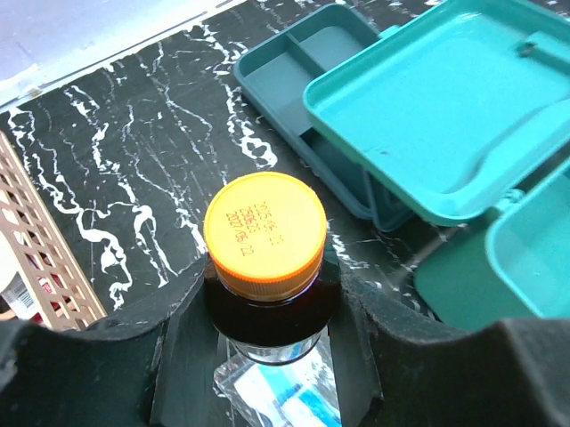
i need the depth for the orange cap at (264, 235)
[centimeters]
~8cm
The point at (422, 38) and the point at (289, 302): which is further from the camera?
the point at (422, 38)
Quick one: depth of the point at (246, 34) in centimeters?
~40cm
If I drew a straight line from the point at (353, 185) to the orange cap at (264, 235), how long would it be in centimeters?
~27cm
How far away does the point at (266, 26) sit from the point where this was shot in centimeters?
~40cm
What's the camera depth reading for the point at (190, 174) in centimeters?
~34cm
